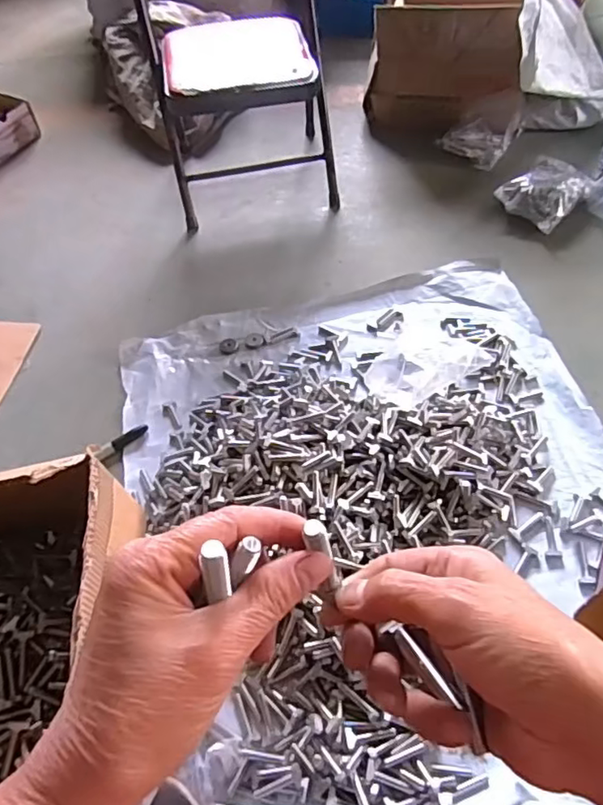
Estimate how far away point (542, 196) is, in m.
1.119
